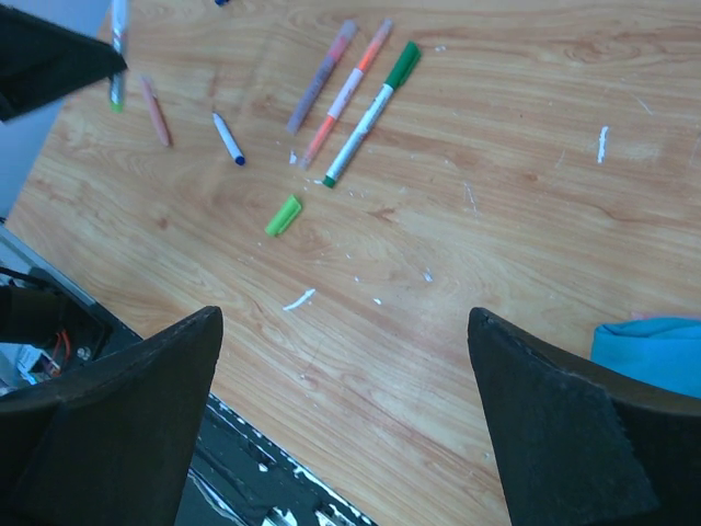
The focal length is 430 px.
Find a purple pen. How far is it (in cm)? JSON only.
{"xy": [348, 27], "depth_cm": 40.2}
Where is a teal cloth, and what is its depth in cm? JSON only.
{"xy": [655, 351], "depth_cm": 20.9}
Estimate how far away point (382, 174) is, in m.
0.352
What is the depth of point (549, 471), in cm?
8.9
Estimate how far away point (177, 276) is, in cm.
43.6
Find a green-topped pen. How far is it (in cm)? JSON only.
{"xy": [410, 55], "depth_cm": 35.8}
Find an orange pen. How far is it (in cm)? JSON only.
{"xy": [336, 109], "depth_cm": 38.2}
